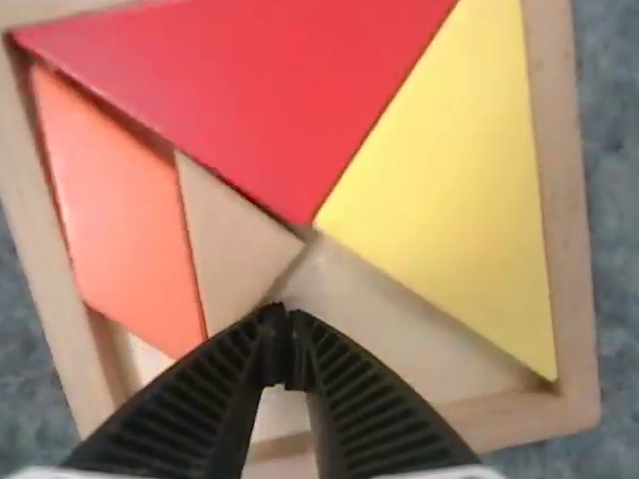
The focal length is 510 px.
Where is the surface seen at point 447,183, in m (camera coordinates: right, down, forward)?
(0.028, -0.012, 0.111)

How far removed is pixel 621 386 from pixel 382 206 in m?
0.081

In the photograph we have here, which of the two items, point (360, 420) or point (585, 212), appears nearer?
point (360, 420)

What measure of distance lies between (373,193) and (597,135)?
5.4cm

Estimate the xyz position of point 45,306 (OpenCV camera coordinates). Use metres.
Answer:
(-0.060, 0.015, 0.113)

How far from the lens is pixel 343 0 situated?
4.07 inches

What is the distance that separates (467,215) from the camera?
0.370 ft

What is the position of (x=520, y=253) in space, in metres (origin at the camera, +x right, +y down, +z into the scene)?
(0.045, 0.003, 0.116)

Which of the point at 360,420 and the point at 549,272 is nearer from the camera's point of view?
the point at 360,420

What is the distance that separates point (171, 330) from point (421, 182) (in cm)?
6.5

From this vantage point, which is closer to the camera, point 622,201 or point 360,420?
point 360,420

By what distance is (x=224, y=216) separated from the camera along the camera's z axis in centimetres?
11.1

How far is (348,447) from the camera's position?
8.4cm

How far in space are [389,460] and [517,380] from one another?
0.060m

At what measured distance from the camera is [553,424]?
12.7 cm

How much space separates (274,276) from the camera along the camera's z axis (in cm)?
11.4

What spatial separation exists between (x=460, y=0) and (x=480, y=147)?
30 millimetres

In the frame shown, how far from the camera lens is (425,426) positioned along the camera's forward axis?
0.088 m

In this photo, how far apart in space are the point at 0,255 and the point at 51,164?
27mm

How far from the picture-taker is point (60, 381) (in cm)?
12.4

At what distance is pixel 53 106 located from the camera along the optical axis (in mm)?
106
